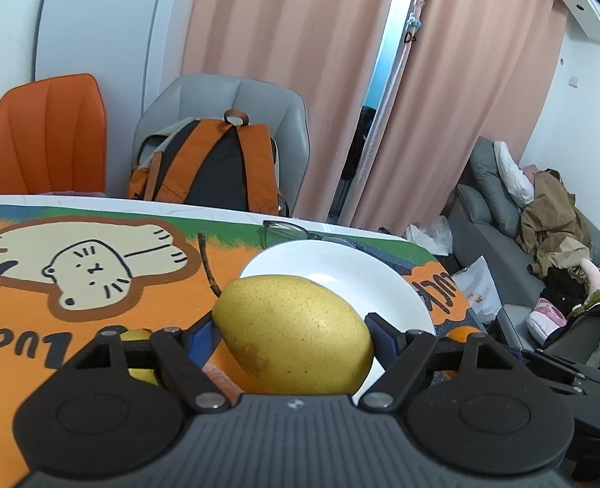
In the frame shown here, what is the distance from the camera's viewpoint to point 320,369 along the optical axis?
0.340 ft

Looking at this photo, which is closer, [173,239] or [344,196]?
[173,239]

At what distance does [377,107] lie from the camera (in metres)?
1.419

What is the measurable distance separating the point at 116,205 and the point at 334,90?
125.8 centimetres

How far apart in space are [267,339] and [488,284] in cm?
163.8

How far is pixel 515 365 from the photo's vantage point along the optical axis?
0.216ft

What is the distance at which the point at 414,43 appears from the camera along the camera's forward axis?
112.7 centimetres

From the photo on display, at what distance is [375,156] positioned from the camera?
1.532 m

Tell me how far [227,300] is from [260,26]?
4.555 ft

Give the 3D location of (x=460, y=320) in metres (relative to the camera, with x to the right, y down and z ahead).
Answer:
(0.228, 0.107, 0.351)

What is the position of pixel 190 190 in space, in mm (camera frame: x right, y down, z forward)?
(-232, -113, 567)

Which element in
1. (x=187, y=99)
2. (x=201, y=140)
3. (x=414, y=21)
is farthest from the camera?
(x=414, y=21)

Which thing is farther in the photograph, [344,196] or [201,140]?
[344,196]

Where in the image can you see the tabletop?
(116, 326)

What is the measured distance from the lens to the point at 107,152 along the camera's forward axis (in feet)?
2.651

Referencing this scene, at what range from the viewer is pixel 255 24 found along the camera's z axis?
3.359 feet

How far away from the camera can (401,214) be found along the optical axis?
1.864 meters

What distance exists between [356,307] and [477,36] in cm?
183.9
